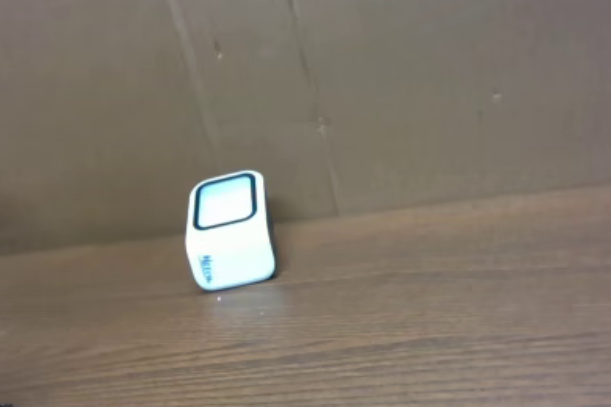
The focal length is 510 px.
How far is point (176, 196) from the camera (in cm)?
72.2
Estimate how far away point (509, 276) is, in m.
0.440
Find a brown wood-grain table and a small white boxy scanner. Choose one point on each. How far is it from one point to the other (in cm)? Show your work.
Brown wood-grain table: at (477, 327), depth ≈ 39.2 cm
Small white boxy scanner: at (232, 229), depth ≈ 53.4 cm
Gap across the image ≈ 21.4 cm
Depth gap = 53.4 - 39.2 = 14.2 cm
Straight-line distance = √(gap across the image² + depth gap²) = √(21.4² + 14.2²) = 25.7 cm
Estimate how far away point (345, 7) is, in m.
0.539
